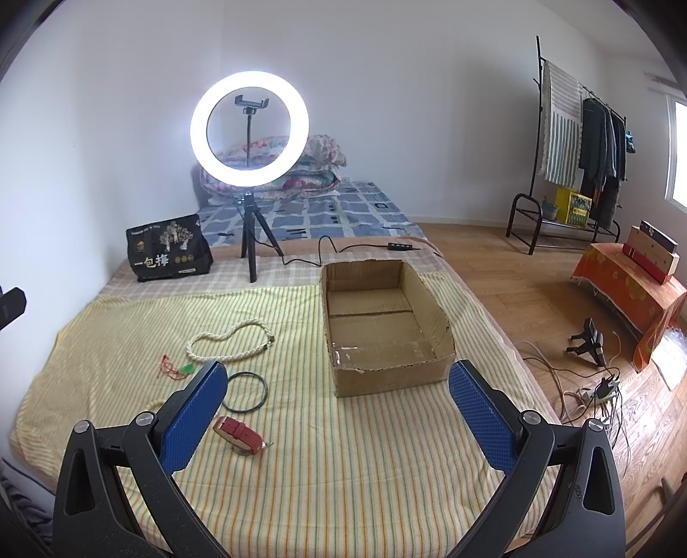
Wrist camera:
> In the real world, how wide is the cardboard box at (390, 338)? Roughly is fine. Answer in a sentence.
The width of the cardboard box at (390, 338) is 0.19 metres.
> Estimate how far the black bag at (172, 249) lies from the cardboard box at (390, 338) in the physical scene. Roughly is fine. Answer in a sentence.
Measured in 3D, the distance from the cardboard box at (390, 338) to the black bag at (172, 249) is 0.55 metres.
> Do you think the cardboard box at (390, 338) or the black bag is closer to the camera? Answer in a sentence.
The nearer to the camera, of the cardboard box at (390, 338) and the black bag, is the cardboard box.
